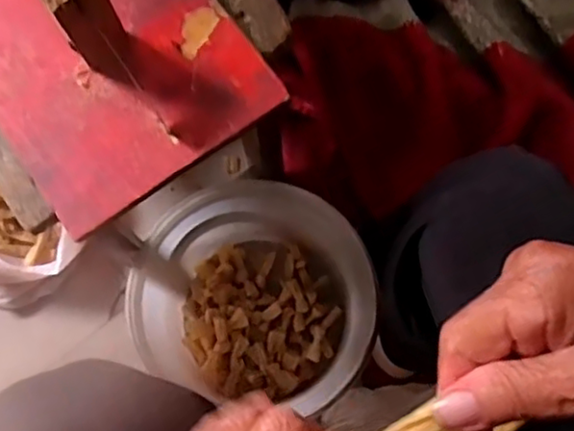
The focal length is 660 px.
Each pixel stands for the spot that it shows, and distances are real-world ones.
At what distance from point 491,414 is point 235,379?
1.886ft

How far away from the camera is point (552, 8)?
0.727 meters

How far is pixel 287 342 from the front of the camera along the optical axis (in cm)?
80.4

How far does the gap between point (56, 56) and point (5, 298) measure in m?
0.484

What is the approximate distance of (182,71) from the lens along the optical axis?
43.8cm

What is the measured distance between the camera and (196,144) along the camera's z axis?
42.5 cm

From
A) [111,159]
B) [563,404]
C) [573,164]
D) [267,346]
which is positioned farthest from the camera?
[267,346]

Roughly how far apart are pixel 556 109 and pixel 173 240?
0.434 m

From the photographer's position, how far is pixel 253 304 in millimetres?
808

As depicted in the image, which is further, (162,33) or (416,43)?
(416,43)

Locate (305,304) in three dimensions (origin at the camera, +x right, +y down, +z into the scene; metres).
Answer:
(0.022, 0.109, 0.805)

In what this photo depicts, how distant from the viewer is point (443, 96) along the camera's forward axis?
708 mm

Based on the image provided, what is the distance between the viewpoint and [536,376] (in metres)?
0.224

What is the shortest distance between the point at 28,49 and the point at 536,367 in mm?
378

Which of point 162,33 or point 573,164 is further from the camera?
point 573,164

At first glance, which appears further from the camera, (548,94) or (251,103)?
(548,94)

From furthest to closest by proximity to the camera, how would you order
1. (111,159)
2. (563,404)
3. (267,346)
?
1. (267,346)
2. (111,159)
3. (563,404)

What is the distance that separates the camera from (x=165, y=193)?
86.2 centimetres

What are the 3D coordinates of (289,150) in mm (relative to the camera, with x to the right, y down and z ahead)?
(3, -80, 816)

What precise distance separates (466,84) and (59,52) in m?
0.447

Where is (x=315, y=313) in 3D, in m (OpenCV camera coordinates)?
(0.035, 0.119, 0.803)

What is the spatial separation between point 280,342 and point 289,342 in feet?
0.059

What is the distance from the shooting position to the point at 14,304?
0.830m
